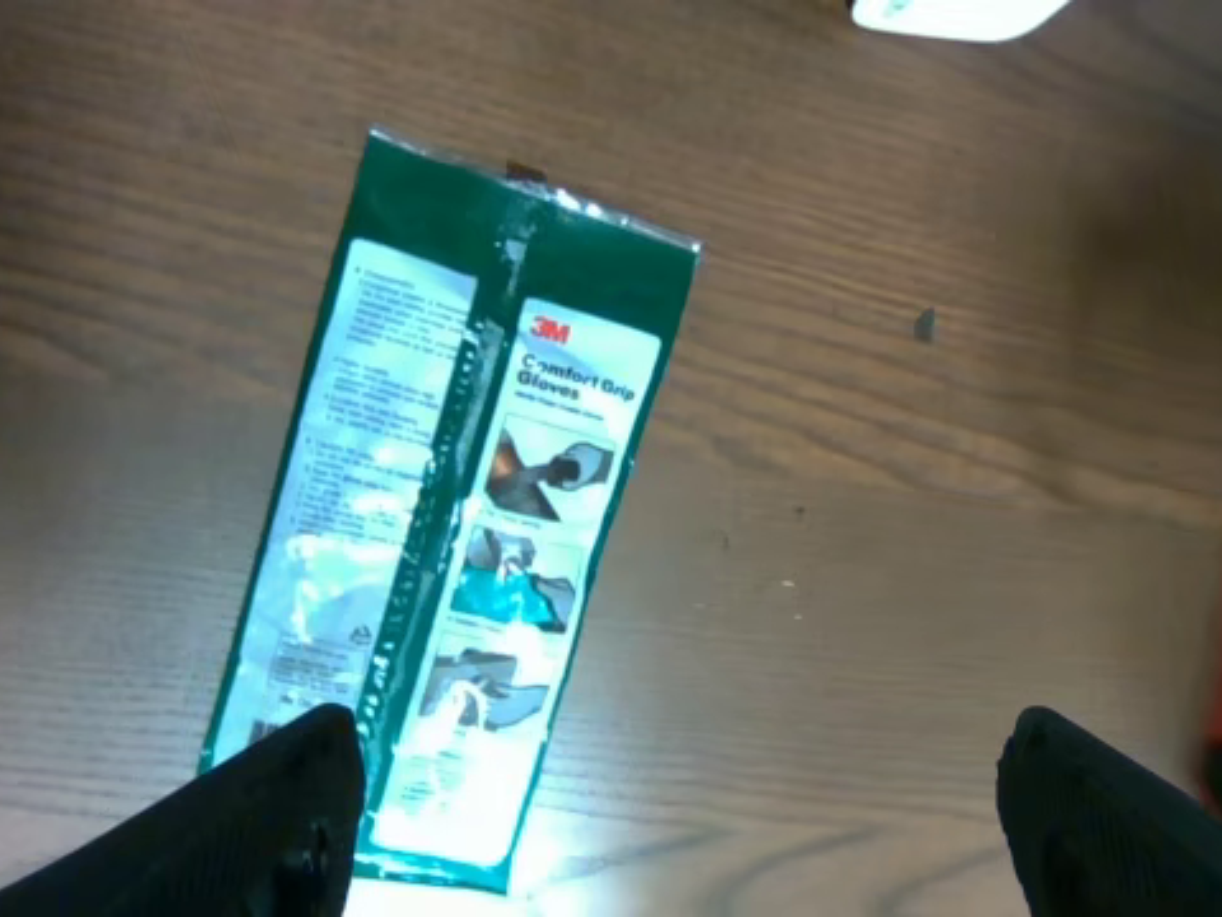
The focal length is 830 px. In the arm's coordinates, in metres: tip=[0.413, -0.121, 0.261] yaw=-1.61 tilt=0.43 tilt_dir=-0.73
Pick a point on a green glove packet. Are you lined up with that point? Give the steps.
Green glove packet: pixel (467, 510)
Going straight down, the gripper lands at: (502, 463)
Gap right in the image ≈ -0.014 m
Gap up in the image ≈ -0.019 m
Image right, in the arm's axes = (cos(yaw), sin(yaw)) = (cos(-1.61), sin(-1.61)) = (-0.039, -0.999)
Image up, in the arm's axes = (-sin(yaw), cos(yaw)) = (0.999, -0.039)
Move = gap right × image right + gap up × image up = -0.014 × (-0.039, -0.999) + (-0.019) × (0.999, -0.039) = (-0.018, 0.015) m
Goal = tip + move = (0.413, -0.121) + (-0.018, 0.015) = (0.395, -0.106) m
Distance to move = √((-0.018)² + 0.015²) = 0.023 m
Lined up (within 0.02 m)? 0.023 ≥ 0.02, so no
